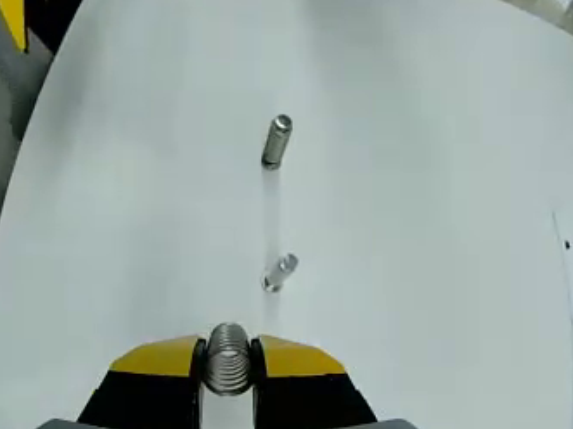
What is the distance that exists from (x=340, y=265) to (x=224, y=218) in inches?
3.77

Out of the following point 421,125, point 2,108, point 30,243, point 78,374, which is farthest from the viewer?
point 421,125

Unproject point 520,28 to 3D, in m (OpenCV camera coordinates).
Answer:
(0.463, -0.326, 0.526)

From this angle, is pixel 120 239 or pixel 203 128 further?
pixel 203 128

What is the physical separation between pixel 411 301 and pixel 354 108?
0.612 ft

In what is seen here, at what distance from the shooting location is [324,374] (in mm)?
90

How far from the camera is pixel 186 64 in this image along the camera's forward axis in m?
0.323

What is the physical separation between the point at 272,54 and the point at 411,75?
0.162m

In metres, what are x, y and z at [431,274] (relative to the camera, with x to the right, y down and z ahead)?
(0.125, 0.052, 0.293)

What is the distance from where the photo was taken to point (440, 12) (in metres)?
0.463

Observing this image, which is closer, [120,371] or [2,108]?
[120,371]

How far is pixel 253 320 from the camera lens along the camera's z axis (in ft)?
0.819

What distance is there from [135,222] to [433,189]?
0.858 feet

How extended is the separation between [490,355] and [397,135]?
22.6cm

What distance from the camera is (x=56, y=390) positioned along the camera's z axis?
198 millimetres

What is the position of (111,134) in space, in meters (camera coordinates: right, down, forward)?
(-0.147, -0.067, 0.280)

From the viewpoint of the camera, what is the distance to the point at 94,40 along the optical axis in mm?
316

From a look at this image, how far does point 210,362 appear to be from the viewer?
0.111 m

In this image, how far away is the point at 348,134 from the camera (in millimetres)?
329

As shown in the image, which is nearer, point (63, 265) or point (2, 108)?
point (63, 265)

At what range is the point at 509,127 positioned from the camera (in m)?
0.392

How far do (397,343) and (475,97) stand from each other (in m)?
0.308

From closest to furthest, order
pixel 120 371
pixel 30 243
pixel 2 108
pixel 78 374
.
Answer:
pixel 120 371, pixel 78 374, pixel 30 243, pixel 2 108
